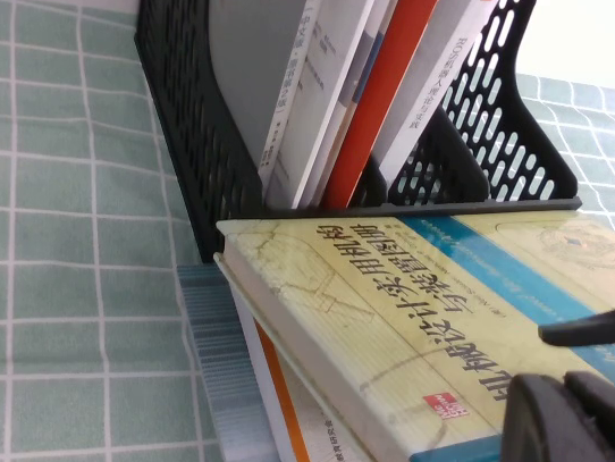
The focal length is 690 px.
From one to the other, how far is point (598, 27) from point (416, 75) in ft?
1.673

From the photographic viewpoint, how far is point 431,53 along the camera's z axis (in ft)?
1.192

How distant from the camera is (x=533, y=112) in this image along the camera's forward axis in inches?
30.13

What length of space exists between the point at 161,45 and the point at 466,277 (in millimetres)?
309

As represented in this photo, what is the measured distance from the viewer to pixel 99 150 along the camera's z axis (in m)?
0.501

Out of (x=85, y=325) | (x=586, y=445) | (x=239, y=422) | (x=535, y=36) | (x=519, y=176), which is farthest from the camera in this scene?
(x=535, y=36)

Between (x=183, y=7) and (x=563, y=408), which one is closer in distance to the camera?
(x=563, y=408)

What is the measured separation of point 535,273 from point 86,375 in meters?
0.252

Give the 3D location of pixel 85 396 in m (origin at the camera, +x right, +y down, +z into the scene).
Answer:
(-0.122, 0.091, 0.379)

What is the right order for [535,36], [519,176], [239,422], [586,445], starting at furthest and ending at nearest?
[535,36]
[519,176]
[239,422]
[586,445]

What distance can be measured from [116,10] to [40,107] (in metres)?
0.140

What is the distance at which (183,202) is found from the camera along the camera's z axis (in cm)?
49.8

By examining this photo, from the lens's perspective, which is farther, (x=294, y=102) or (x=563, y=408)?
(x=294, y=102)

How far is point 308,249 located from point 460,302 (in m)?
0.075

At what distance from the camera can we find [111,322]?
0.414 metres

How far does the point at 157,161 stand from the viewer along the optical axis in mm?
515

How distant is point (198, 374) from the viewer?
1.351 feet

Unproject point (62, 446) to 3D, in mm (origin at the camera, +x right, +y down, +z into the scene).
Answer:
(-128, 113, 359)

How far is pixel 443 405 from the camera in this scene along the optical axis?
0.231 meters

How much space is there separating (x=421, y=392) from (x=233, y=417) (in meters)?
0.130

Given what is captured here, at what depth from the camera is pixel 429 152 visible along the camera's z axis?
0.537 meters

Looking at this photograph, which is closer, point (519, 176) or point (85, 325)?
point (85, 325)

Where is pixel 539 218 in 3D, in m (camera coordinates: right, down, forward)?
(0.153, -0.008, 0.459)
